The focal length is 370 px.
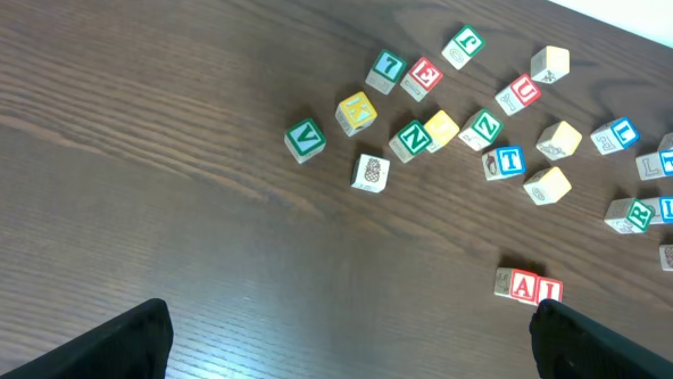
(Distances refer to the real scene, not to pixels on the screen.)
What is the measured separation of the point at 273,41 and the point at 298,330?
305 millimetres

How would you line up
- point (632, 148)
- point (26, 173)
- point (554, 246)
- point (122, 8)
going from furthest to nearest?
1. point (632, 148)
2. point (554, 246)
3. point (122, 8)
4. point (26, 173)

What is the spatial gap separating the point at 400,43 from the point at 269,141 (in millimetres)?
192

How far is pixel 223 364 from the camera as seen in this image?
0.347 metres

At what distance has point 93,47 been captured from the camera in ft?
1.237

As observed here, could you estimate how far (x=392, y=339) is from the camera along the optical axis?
14.71 inches

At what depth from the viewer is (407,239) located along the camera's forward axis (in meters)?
0.392

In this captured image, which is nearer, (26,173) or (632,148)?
(26,173)

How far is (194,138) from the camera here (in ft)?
1.236

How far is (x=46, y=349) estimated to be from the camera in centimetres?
32.9

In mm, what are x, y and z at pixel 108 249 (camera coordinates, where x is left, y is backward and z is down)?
(212, -349, 56)

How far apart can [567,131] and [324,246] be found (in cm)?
30.2

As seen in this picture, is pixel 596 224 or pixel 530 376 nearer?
pixel 530 376

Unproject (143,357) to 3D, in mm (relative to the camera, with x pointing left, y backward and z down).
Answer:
(45, -88, 40)

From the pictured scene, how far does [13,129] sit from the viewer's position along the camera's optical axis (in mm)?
354

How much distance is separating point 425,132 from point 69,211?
13.87 inches

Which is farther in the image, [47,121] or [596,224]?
[596,224]

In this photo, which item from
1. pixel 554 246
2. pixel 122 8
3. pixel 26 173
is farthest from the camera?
pixel 554 246

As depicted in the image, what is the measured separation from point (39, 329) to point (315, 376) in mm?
250

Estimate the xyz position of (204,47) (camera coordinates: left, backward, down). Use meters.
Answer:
(0.140, -0.394, -0.150)

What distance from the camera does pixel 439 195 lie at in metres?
0.406

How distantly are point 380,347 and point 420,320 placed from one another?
0.050 meters

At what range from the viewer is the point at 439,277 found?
1.283 feet
